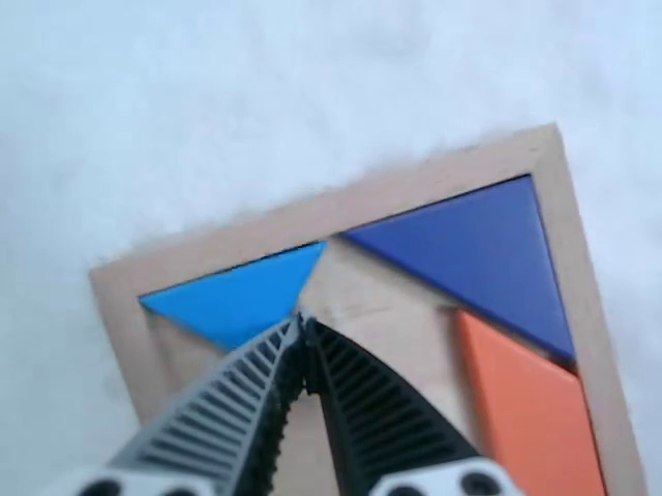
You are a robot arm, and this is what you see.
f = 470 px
A string stretched from the surface at <550, 393> to the surface at <560, 237> would measure 4.0 cm.
In camera coordinates, the surface at <232, 153> has a depth of 12.0 cm.
The real-world distance between the surface at <232, 153> and the surface at <525, 437> is approximately 10.5 cm.
From the viewpoint of this photo, the surface at <218, 199> is 12.1 cm away.
The actual distance between the surface at <218, 199> and the surface at <385, 106> is close to 4.9 cm.
The distance between the lens and the surface at <525, 437> is 12.0 cm.
The surface at <385, 106> has a depth from the camera of 11.9 cm.
The distance from the camera to the surface at <560, 237> is 11.7 cm.
